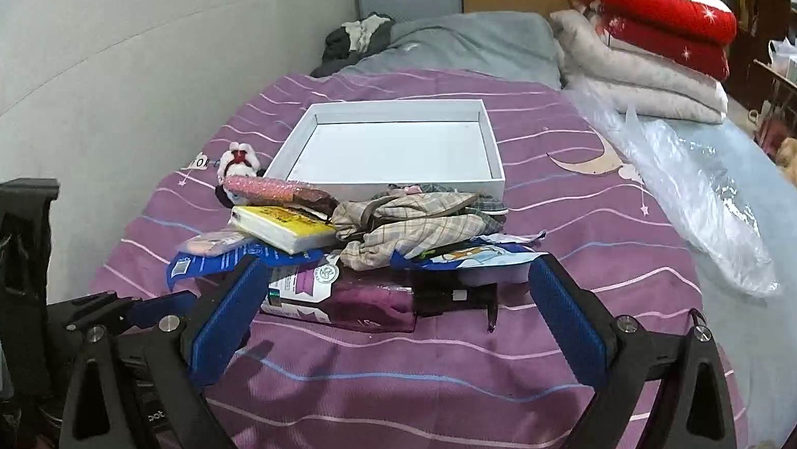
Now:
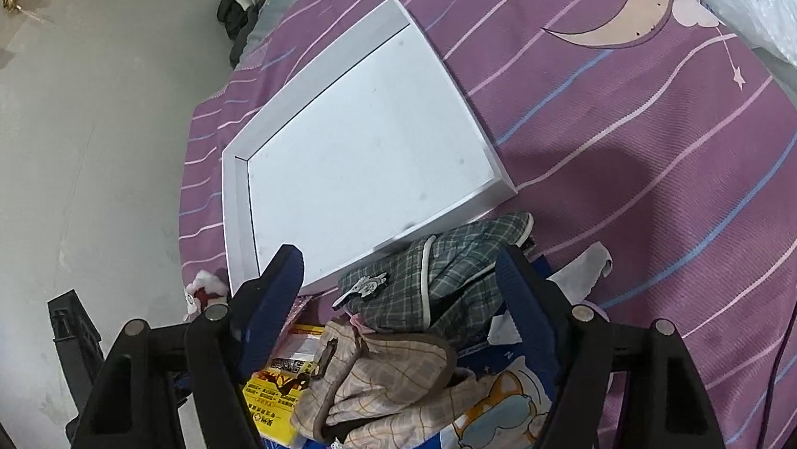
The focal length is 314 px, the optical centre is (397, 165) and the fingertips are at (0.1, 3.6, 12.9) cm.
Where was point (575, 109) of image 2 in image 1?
[547, 188]
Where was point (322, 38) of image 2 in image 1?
[422, 97]
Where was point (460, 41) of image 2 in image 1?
[503, 141]
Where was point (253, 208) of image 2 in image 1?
[307, 146]
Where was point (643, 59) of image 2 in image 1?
[592, 182]
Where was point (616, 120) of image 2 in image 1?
[566, 196]
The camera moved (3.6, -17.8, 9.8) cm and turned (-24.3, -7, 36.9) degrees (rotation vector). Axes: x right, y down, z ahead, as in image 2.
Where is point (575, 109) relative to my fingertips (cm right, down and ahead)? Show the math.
In image 1: (547, 188)
Lens distortion: large, but it mostly cancels out here
With the camera's turn undone = (547, 188) rotated by (24.3, 7, -36.9) degrees = (552, -78)
Parallax in y = -78 - 109 = -187 px
Pixels from centre = -78 - 165 = -243 px
Depth = (focal length * move down - pixels from centre * move ahead) / parallax = (314 * (-17.8) - (-243) * 9.8) / (-187) = (-5589.2 - (-2381.4)) / (-187) = -3207.8 / (-187) = 17.2 cm
Right of the camera ~ 11.1 cm
Down from the camera ~ -3.5 cm
Offset = (right, down, depth) - fingertips = (11.1, -3.5, 17.2) - (0.1, 3.6, 12.9) = (11.0, -7.1, 4.3) cm
If I closed now, would that point be between the fingertips? no
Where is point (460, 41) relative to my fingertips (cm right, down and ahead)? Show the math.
In image 1: (503, 141)
Lens distortion: small
With the camera's turn undone = (503, 141) rotated by (24.3, 7, -36.9) degrees = (477, -95)
Parallax in y = -95 - 41 = -136 px
Pixels from centre = -95 - 165 = -260 px
Depth = (focal length * move down - pixels from centre * move ahead) / parallax = (314 * (-17.8) - (-260) * 9.8) / (-136) = (-5589.2 - (-2548)) / (-136) = -3041.2 / (-136) = 22.4 cm
Right of the camera ~ 4.8 cm
Down from the camera ~ -9.4 cm
Offset = (right, down, depth) - fingertips = (4.8, -9.4, 22.4) - (0.1, 3.6, 12.9) = (4.7, -13.0, 9.5) cm
If I closed now, would that point be between the fingertips? no
